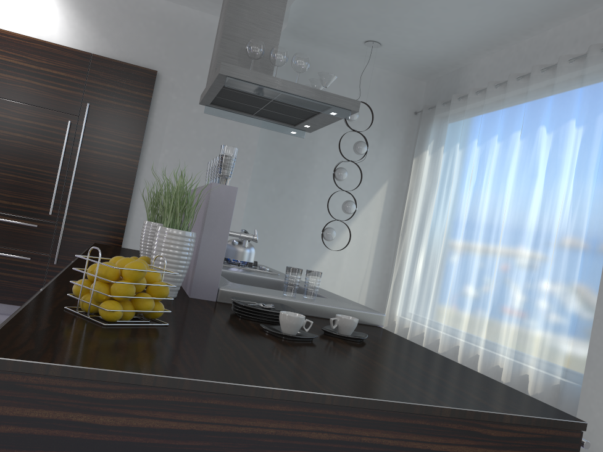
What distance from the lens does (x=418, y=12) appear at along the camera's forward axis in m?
5.19

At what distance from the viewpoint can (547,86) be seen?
16.0 ft

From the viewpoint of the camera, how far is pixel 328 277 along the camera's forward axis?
679 centimetres

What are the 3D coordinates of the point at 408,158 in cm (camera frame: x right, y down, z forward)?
(138, -88, 707)

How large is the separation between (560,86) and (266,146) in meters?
3.21

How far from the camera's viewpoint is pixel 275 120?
14.0 ft

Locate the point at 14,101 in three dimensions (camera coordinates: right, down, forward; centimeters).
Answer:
(-257, -112, 487)

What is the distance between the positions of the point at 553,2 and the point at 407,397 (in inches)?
176

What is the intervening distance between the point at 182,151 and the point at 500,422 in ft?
15.2

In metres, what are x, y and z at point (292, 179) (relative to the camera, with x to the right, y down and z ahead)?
(-0.10, -0.56, 6.61)

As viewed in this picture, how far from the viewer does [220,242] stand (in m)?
2.09

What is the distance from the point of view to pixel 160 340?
1.25 meters

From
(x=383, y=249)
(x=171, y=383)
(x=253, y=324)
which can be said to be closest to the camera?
(x=171, y=383)

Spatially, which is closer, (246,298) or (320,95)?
(246,298)

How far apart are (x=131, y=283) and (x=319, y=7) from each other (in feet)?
15.8

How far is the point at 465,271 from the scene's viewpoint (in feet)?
17.8

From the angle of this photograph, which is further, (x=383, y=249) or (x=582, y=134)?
(x=383, y=249)

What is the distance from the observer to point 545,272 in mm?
4462

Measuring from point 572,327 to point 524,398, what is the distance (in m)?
3.03

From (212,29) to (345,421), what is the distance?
198 inches

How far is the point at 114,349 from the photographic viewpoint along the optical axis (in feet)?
3.58

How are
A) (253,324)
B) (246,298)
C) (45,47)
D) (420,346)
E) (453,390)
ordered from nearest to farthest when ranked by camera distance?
1. (453,390)
2. (253,324)
3. (420,346)
4. (246,298)
5. (45,47)

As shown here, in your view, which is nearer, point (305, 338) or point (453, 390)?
point (453, 390)
